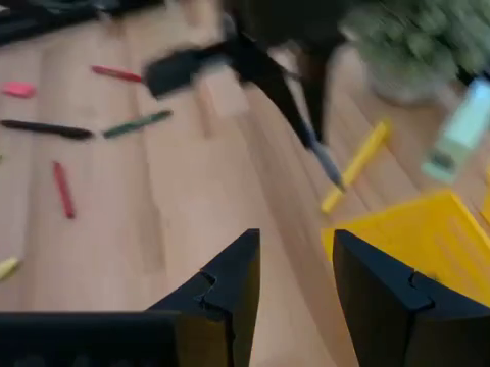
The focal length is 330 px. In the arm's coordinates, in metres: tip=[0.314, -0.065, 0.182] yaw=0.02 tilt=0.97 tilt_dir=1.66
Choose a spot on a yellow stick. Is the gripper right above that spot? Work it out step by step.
Yellow stick: pixel (359, 162)
Where the gripper would land: (306, 344)
Offset right in the picture ≈ 0.064 m
Offset up in the picture ≈ 0.169 m
Picture right, in the arm's axes = (cos(yaw), sin(yaw)) = (cos(0.02), sin(0.02)) = (1.000, 0.020)
Picture up, in the arm's axes = (-sin(yaw), cos(yaw)) = (-0.020, 1.000)
Move = offset right × picture right + offset up × picture up = 0.064 × (1.000, 0.020) + 0.169 × (-0.020, 1.000) = (0.061, 0.170) m
New position = tip + move = (0.314, -0.065) + (0.061, 0.170) = (0.375, 0.105) m
Distance to move = √(0.061² + 0.170²) = 0.181 m
Lined up (within 0.02 m)? 0.181 ≥ 0.02, so no
